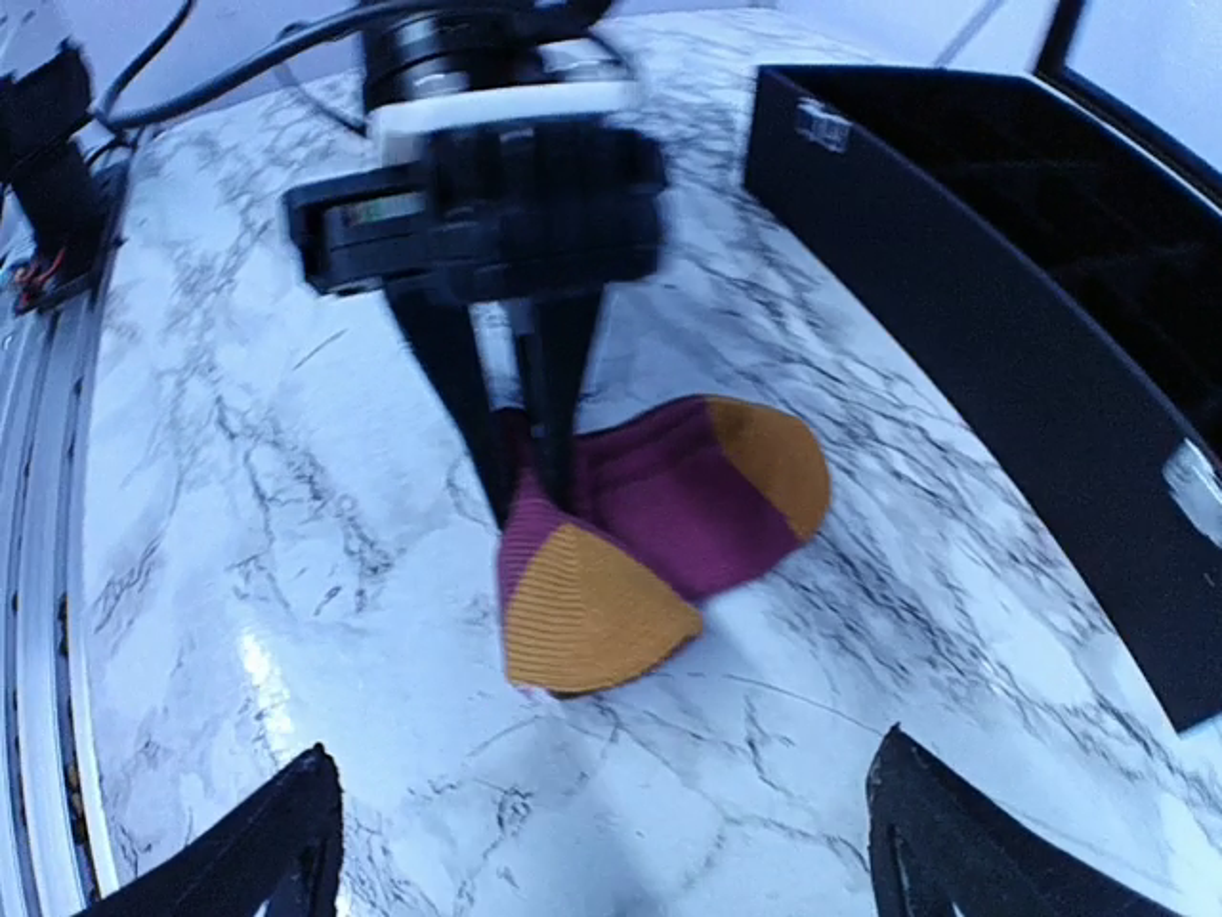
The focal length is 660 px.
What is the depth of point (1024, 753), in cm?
16.0
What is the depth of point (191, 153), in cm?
43.0
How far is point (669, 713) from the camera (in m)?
0.177
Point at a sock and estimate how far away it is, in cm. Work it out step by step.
Pixel: (592, 621)
Edge pixels: (506, 667), (614, 543)
Apparent size = √((614 − 506)² + (667 − 543)²) = 164 px
Actual size ≈ 4.2 cm
Depth = focal length × actual size ÷ apparent size = 660 × 4.2 ÷ 164 = 16.9 cm
